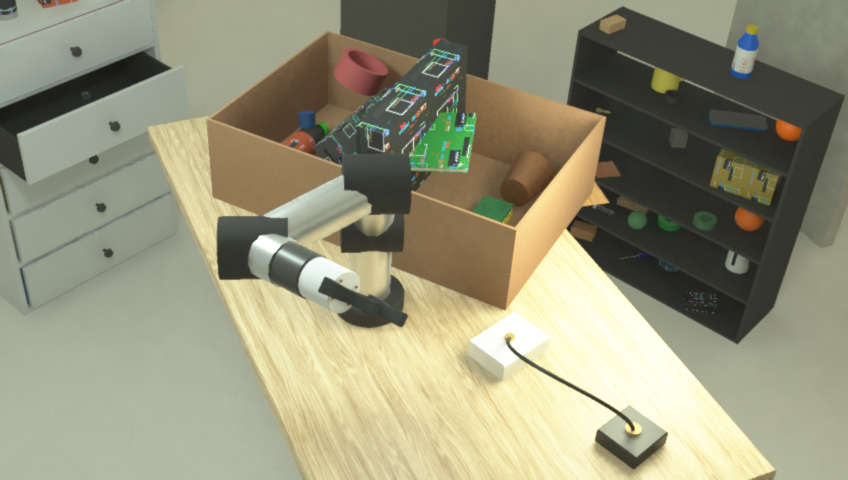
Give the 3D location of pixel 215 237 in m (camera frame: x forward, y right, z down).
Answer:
(1.938, -0.369, -0.004)

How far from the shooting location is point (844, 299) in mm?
3351

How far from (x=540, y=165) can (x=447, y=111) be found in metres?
0.200

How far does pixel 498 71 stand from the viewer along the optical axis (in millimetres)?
4345

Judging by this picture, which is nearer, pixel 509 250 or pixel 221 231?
pixel 221 231

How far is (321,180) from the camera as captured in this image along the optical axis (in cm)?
186.9

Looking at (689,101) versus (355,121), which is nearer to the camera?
(355,121)

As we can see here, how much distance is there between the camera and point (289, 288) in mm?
1449

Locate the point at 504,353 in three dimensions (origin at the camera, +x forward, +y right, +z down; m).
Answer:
(1.699, 0.125, 0.176)

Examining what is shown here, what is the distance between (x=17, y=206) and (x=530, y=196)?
5.062 ft

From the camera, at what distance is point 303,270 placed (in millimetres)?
1428

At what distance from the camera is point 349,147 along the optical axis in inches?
77.26

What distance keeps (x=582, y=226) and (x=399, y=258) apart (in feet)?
5.610

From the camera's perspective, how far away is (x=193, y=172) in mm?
2090

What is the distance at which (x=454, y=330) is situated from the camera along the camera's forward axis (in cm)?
178.2

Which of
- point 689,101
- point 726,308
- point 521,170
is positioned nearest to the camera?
point 521,170

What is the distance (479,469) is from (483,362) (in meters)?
0.206
